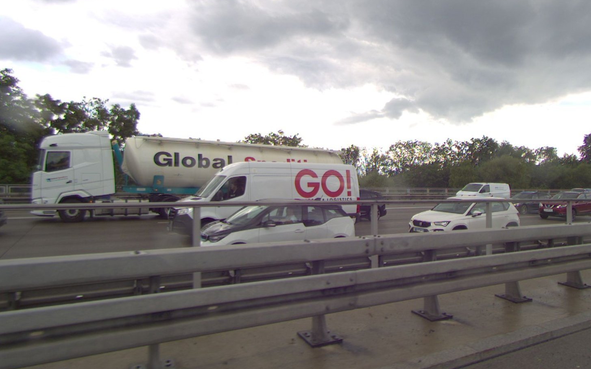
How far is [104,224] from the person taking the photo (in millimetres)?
16262

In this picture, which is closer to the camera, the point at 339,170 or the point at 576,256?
the point at 576,256

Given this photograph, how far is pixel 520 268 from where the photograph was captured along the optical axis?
4.28 meters

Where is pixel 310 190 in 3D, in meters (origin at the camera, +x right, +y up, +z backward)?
(0.55, -0.21, -14.45)

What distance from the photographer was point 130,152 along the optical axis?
1911 centimetres

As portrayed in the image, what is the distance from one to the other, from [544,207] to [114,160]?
23.1 metres

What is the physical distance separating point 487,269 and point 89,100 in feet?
134

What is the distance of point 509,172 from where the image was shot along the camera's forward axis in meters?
70.1

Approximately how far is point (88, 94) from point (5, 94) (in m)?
8.04

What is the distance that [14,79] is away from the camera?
1316 inches

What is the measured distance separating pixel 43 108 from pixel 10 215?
2795cm

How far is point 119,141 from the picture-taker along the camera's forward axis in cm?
1958

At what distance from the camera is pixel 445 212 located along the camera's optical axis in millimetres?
12419

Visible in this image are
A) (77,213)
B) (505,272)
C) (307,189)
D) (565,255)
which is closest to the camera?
(505,272)

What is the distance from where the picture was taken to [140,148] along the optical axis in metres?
19.2

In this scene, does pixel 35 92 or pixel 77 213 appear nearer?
pixel 77 213

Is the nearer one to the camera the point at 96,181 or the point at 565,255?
the point at 565,255

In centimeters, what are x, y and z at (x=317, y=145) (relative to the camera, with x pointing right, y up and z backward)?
(135, 232, -2449)

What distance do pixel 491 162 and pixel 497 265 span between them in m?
74.4

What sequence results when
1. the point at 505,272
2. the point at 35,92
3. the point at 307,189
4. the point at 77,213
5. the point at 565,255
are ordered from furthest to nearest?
the point at 35,92 > the point at 77,213 > the point at 307,189 > the point at 565,255 > the point at 505,272

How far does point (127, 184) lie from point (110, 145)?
2.71 meters

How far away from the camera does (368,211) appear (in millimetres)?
5488

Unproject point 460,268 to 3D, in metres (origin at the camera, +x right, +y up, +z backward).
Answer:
(1.68, -0.82, -3.95)
